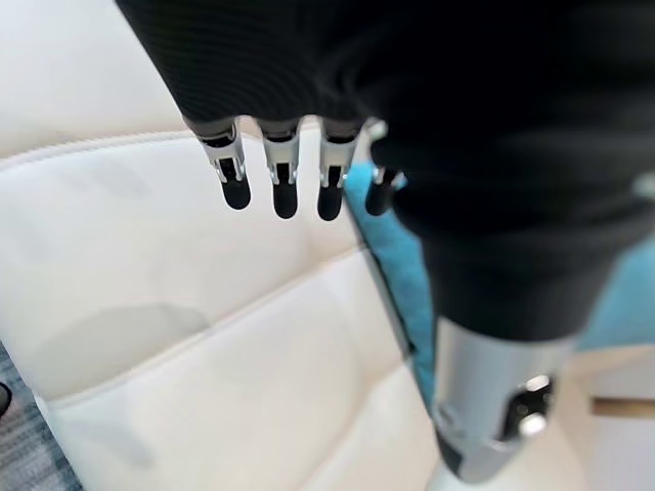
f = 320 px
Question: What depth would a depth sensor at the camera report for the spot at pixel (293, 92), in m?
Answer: 0.079 m

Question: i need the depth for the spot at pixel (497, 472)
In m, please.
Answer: 0.098 m

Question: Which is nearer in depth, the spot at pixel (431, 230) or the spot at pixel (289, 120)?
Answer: the spot at pixel (431, 230)

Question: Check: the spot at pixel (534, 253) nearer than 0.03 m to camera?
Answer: no

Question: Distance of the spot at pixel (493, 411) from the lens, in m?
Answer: 0.084 m

